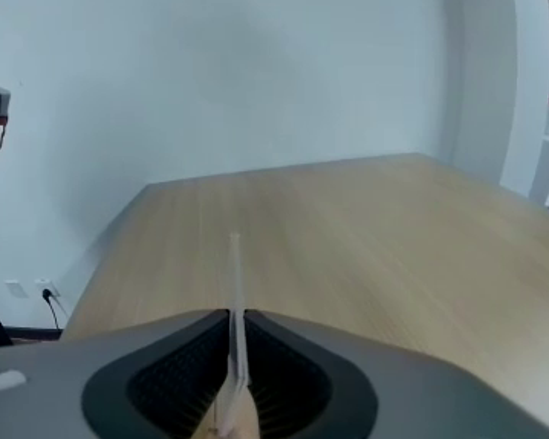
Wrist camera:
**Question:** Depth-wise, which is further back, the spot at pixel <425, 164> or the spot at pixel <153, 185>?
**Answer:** It's the spot at pixel <425, 164>.

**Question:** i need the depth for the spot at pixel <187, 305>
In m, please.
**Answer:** It's 0.26 m away.

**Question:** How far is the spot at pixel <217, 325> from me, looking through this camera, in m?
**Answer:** 0.10 m.

